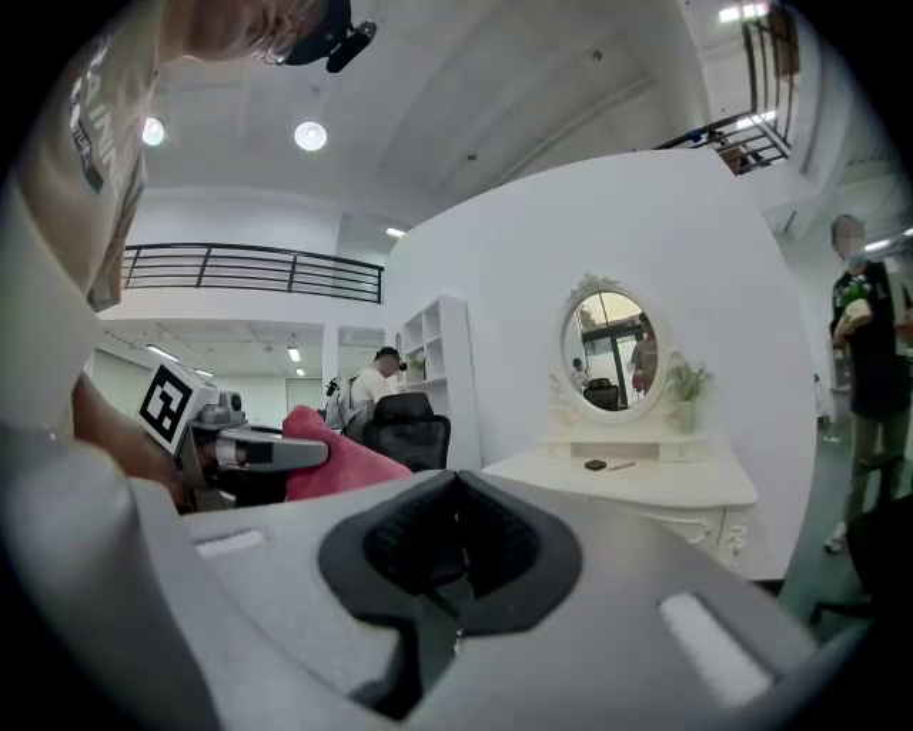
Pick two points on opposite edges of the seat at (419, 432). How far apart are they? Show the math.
True span ~ 48.1 cm
Opposite edges: (376, 410), (446, 447)
Span in the image = sqrt((446 - 376)**2 + (447 - 410)**2) = 79 px
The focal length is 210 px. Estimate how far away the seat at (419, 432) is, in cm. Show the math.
Depth = focal length * true span / span in the image = 210 * 48.1 / 79 = 127.9 cm
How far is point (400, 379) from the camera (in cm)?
223.3
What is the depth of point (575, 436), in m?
0.97
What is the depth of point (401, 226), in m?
3.98
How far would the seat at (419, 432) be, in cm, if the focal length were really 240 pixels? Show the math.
Depth = focal length * true span / span in the image = 240 * 48.1 / 79 = 146.1 cm
